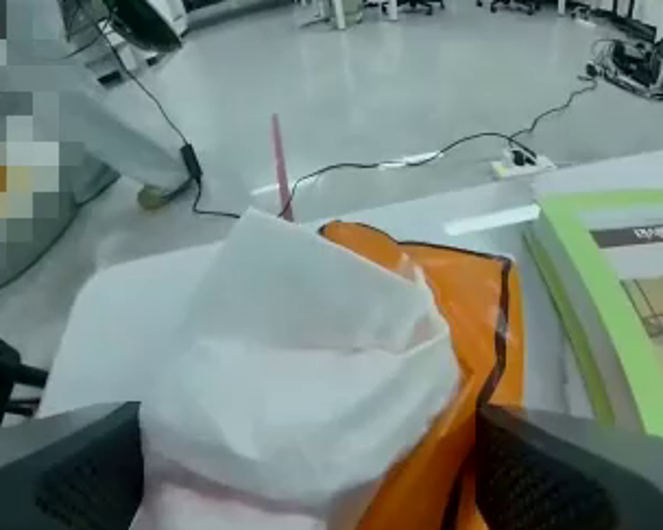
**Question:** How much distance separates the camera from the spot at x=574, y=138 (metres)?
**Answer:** 1.015 m

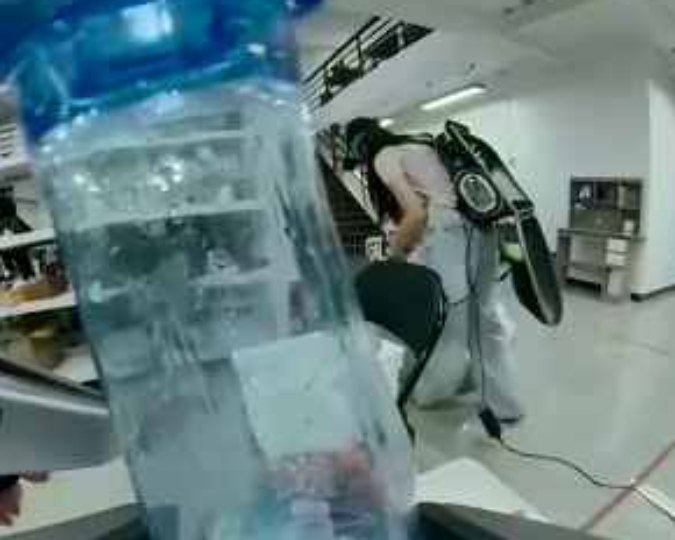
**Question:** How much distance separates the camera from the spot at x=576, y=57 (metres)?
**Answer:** 3.573 m

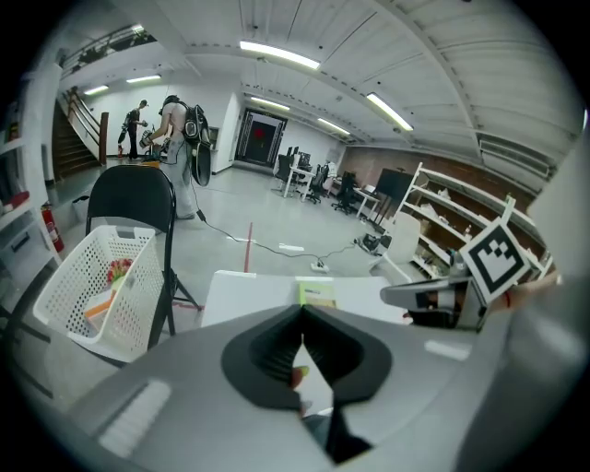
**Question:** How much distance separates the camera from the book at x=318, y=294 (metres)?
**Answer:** 0.533 m

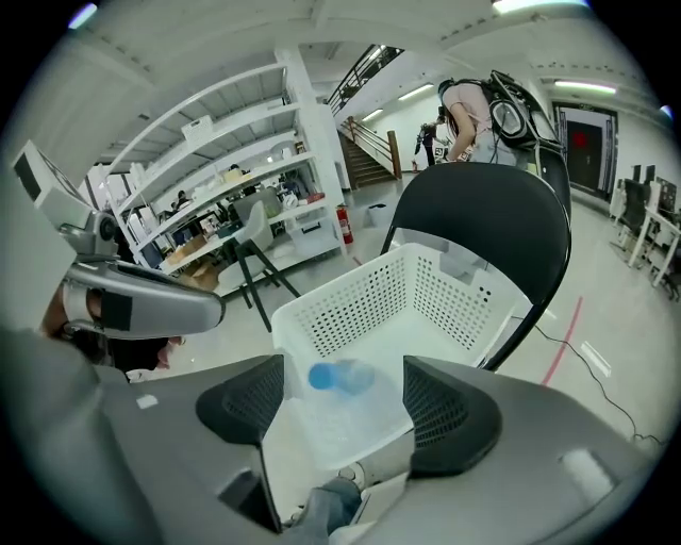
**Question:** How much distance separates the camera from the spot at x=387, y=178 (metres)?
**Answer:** 3.745 m

